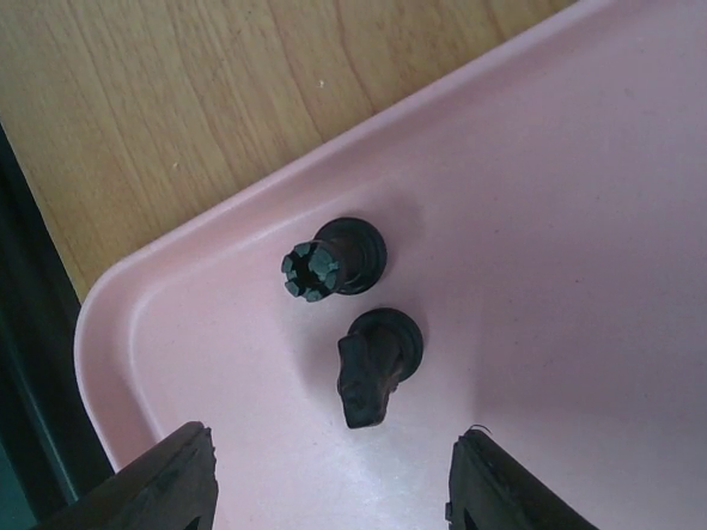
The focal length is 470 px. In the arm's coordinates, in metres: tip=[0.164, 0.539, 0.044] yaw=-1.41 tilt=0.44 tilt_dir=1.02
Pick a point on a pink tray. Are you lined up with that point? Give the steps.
Pink tray: pixel (537, 190)
Going straight down, the gripper lands at: (367, 409)
Error right in the picture: about 0.036 m
Error up in the picture: about 0.053 m
Picture right, in the arm's axes = (cos(yaw), sin(yaw)) = (cos(-1.41), sin(-1.41)) = (0.160, -0.987)
Picture up, in the arm's axes = (-sin(yaw), cos(yaw)) = (0.987, 0.160)
Move = error right * picture right + error up * picture up = 0.036 * (0.160, -0.987) + 0.053 * (0.987, 0.160) = (0.058, -0.027) m
New position = tip + move = (0.164, 0.539) + (0.058, -0.027) = (0.222, 0.512) m
Distance to move = sqrt(0.058^2 + (-0.027)^2) = 0.064 m
Lined up (within 0.02 m)? 0.064 >= 0.02, so no
